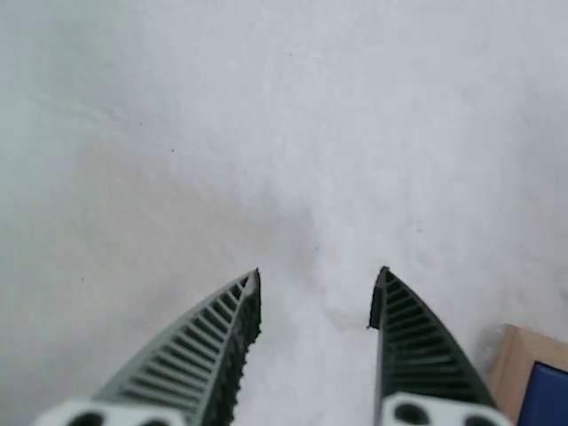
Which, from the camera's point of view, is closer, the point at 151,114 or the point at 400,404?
the point at 400,404

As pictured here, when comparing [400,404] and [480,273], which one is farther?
[480,273]

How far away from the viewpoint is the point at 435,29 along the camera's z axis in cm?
15.7

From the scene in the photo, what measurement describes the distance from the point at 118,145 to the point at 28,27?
5.9cm

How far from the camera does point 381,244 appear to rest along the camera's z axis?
15.0 centimetres

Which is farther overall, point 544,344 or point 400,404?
point 544,344

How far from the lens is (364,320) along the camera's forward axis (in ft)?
0.484

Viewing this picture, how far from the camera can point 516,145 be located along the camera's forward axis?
15.3 cm

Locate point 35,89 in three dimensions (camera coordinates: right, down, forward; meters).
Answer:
(-0.091, -0.045, 0.154)

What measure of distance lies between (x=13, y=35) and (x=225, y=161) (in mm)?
96

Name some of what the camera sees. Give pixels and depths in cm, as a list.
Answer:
- tray [519,365]: 13.7 cm

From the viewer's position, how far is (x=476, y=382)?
0.267 ft

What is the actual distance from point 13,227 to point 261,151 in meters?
0.096

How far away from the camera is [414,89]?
155mm

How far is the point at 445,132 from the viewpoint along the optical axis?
15.4 centimetres

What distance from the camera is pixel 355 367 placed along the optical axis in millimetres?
146

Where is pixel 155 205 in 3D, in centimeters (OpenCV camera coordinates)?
(-4.4, -0.1, 15.1)

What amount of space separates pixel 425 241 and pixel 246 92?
88 millimetres
